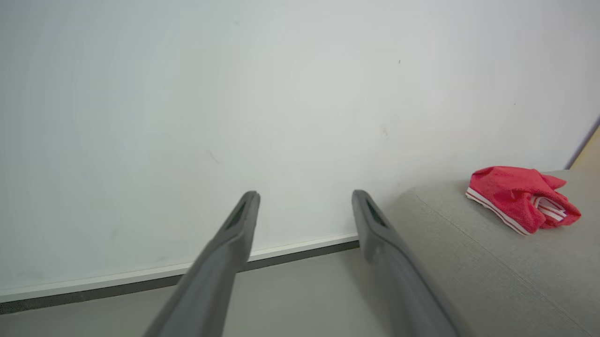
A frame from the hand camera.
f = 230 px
Depth comparison between pixel <438, 52> and pixel <133, 184>: which is farther? Answer in a sentence.

Looking at pixel <438, 52> and pixel <133, 184>, the one further back is pixel <438, 52>.

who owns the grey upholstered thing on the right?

Can't tell from the photo

How far from the camera would you say pixel <54, 184> is? Measure in millimetres. Answer in a sentence.

The distance between the lens and pixel <54, 184> is 383 mm.

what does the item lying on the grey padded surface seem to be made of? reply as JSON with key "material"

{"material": "fabric"}

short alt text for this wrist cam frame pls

Gripper facing a white wall, red cloth on grey seat

Who's closer to the camera, the sofa @ <468, 262> or pixel <409, 76>? Answer in a sentence.

Between the sofa @ <468, 262> and pixel <409, 76>, the one closer to the camera is the sofa @ <468, 262>.

